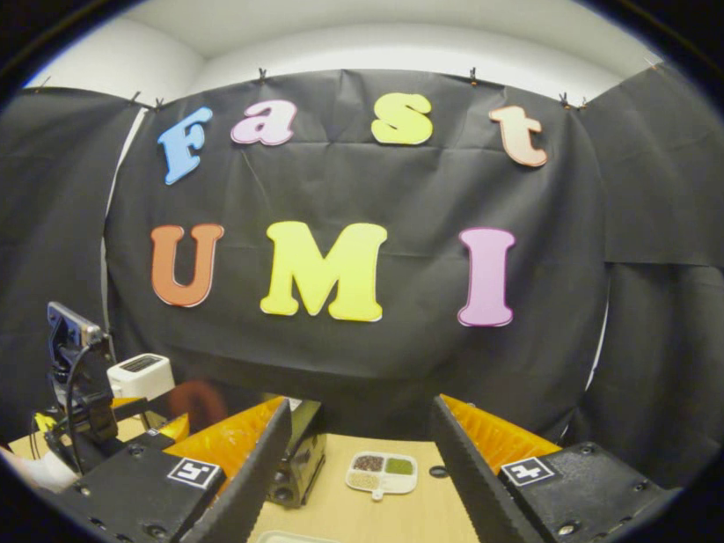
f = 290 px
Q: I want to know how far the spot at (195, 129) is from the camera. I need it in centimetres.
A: ~75.8 cm
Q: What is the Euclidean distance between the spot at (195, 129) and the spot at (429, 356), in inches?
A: ~45.1 in
